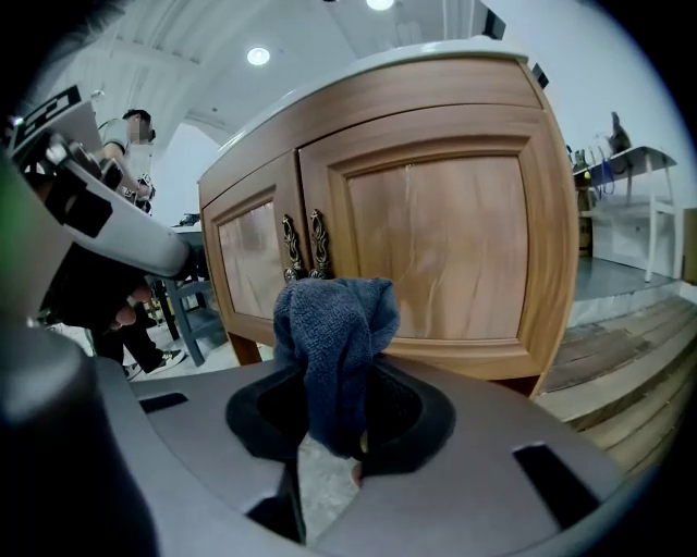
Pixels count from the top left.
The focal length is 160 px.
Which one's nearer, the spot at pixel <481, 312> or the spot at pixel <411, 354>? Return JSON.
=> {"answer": "spot at pixel <481, 312>"}
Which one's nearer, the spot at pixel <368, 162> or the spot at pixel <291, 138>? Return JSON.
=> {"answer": "spot at pixel <368, 162>"}
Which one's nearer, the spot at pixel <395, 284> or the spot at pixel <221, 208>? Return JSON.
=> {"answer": "spot at pixel <395, 284>"}
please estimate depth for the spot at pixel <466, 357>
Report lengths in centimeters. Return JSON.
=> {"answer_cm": 13.8}
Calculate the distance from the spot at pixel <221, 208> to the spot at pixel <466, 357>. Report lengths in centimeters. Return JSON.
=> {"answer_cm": 42.0}
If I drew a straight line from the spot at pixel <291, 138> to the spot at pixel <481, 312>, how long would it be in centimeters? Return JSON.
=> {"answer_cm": 28.9}
